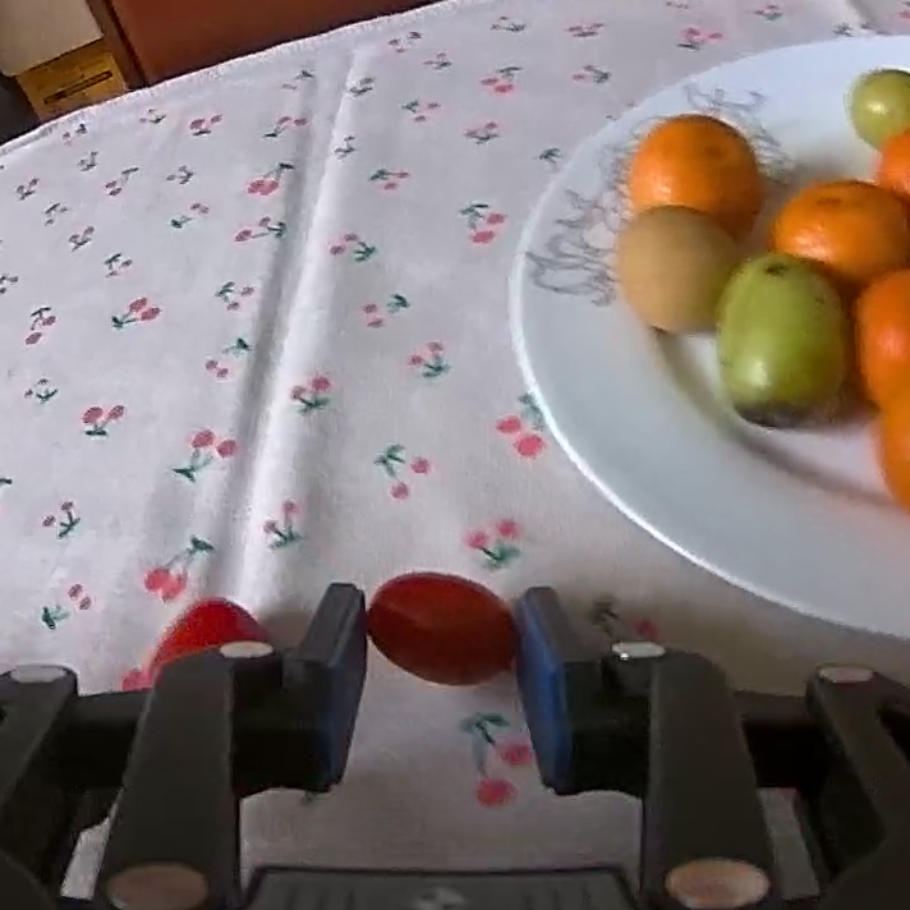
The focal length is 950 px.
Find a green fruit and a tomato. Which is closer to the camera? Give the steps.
Green fruit: at (785, 341), depth ≈ 17.0 cm
Tomato: at (445, 630), depth ≈ 13.4 cm
Comparison: 13.4 < 17.0
Closer to the camera: tomato
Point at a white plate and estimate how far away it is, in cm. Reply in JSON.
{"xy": [785, 515], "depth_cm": 16.1}
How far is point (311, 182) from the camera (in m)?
0.306
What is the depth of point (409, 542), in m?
0.196
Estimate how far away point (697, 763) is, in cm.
7.3
